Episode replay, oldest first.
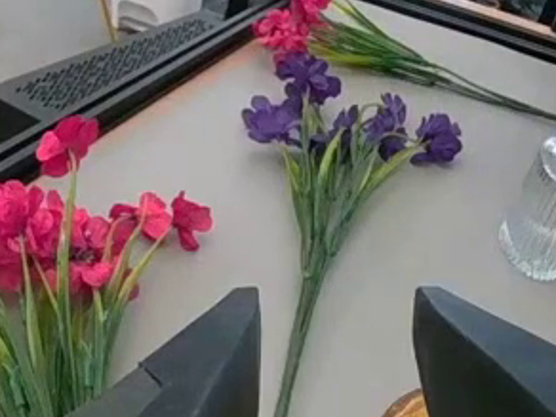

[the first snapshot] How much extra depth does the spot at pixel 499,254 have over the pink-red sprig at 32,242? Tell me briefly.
11.8 centimeters.
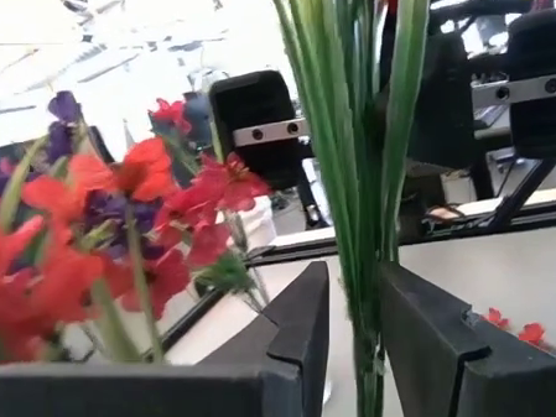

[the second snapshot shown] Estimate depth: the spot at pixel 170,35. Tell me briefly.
Looks like 372.9 centimeters.
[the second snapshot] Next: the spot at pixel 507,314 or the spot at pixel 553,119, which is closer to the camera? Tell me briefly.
The spot at pixel 553,119, by the look of it.
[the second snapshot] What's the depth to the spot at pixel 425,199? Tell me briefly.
72.2 centimeters from the camera.
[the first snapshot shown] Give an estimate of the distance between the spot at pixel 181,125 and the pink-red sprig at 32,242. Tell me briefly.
Somewhere around 19.2 centimeters.
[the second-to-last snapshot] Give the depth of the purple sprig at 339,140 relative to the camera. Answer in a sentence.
It's about 41.9 centimeters away.
